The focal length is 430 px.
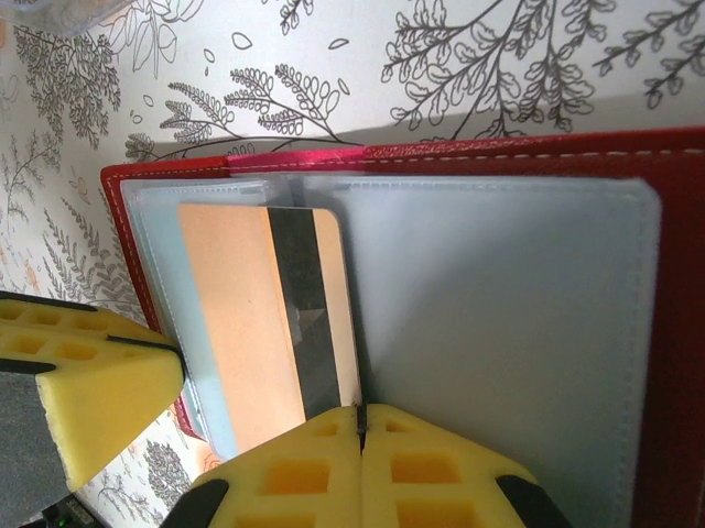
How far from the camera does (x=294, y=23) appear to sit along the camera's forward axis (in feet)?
0.291

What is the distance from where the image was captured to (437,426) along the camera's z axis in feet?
0.268

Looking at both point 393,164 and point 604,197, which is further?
point 393,164

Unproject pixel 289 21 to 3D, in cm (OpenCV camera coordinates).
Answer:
(-1.4, -5.1, 9.0)

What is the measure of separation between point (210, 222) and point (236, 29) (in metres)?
0.046

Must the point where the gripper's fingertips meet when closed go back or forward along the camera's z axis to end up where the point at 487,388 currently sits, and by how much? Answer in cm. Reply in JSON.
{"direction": "back", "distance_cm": 2.1}

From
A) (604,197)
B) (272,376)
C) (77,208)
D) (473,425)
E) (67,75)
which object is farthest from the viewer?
(77,208)

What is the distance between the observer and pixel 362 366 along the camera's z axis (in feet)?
0.294

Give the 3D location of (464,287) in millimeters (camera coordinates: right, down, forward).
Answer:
(18, 4, 70)

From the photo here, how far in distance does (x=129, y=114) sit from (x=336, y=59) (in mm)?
89

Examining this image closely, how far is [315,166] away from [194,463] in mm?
157

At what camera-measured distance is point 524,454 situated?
0.233 ft

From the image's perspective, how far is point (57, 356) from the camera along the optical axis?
0.118 meters

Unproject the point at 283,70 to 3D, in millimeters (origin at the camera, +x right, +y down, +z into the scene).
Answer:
(-16, -42, 94)

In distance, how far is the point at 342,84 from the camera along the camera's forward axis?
0.281ft

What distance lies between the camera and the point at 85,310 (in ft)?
0.473

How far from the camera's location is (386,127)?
8.2 cm

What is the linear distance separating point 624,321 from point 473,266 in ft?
0.072

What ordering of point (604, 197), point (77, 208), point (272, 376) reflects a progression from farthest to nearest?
1. point (77, 208)
2. point (272, 376)
3. point (604, 197)

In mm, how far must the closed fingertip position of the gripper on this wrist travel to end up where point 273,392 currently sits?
26

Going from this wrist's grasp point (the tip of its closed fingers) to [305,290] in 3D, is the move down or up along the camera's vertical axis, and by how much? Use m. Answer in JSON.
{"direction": "up", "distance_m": 0.030}

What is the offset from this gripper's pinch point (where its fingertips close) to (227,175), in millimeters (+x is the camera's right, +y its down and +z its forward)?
(-33, -57, 13)

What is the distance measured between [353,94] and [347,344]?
1.97 inches

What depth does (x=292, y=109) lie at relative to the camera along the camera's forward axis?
9.6 cm

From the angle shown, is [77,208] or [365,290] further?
[77,208]

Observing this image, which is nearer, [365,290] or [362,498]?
[362,498]

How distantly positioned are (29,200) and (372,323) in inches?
9.12
